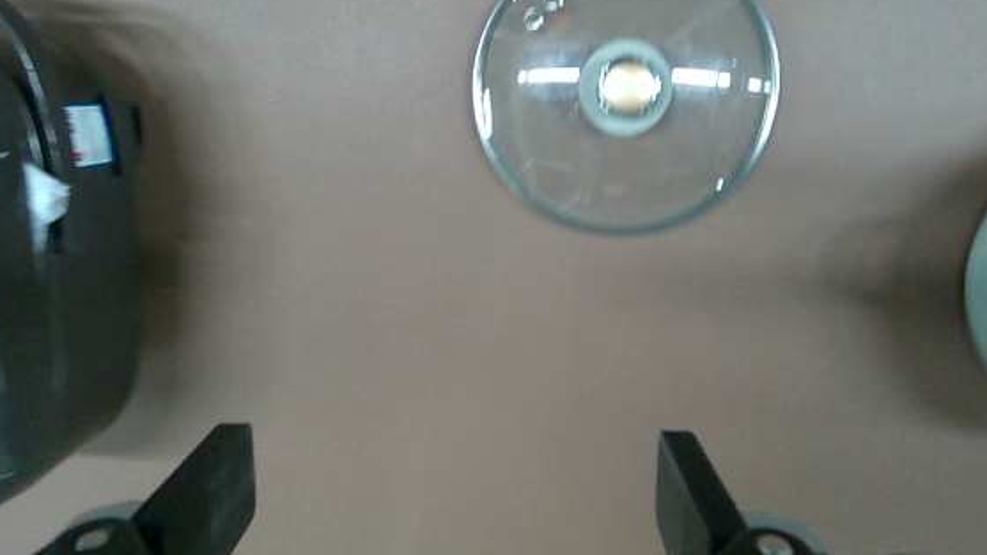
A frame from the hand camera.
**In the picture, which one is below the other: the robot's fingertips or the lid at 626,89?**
The robot's fingertips

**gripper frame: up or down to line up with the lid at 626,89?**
Up

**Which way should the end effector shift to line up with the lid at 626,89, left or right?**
Right

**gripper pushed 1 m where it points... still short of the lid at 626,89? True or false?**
False

